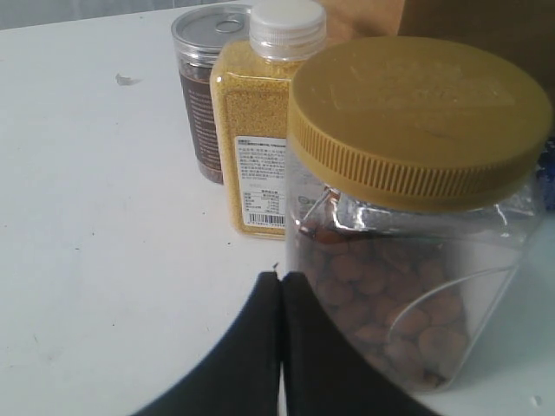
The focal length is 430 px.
**Question:** Which piece, left or right, would the jar @ x=419, y=133 land in if the picture were sliced top to bottom at a point between the bottle @ x=253, y=71 and the jar @ x=419, y=133?
**Answer:** Right

**Question:** In pixel coordinates, is x of the jar @ x=419, y=133 minus x of the bottle @ x=253, y=71 positive or negative?
**Answer:** Positive

**Question:** Of the bottle @ x=253, y=71 and the jar @ x=419, y=133, is the jar @ x=419, y=133 the one that isn't nearer the camera?
**Answer:** No

